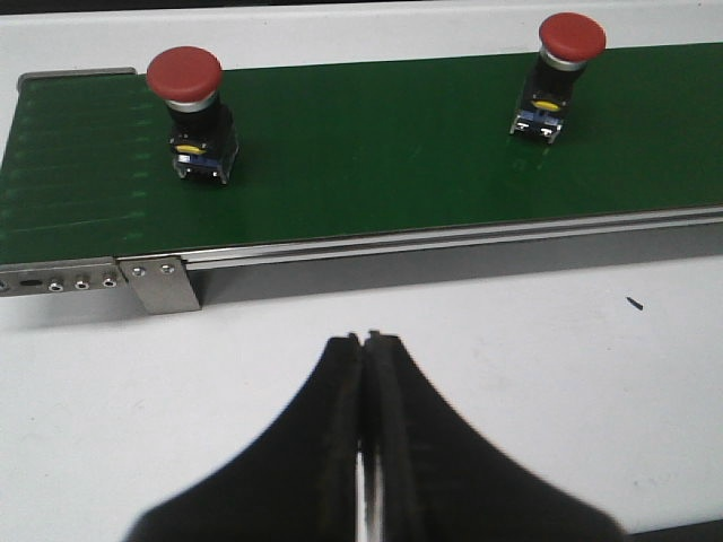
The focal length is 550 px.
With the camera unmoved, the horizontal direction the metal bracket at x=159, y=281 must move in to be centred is right.
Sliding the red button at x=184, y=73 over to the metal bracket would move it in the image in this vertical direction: down.
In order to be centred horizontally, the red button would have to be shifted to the right.
